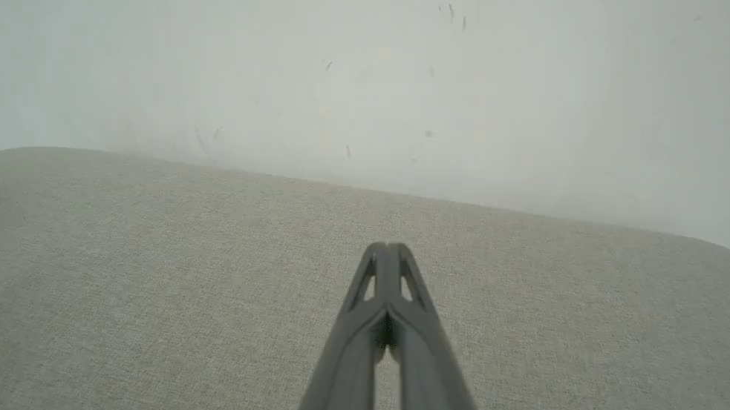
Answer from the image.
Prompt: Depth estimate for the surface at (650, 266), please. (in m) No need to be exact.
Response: 0.35m

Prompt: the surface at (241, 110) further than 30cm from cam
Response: yes

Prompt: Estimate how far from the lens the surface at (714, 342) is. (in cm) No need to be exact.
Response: 27cm

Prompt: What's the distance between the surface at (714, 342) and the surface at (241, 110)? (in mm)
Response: 628mm

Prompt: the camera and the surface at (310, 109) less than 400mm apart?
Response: no

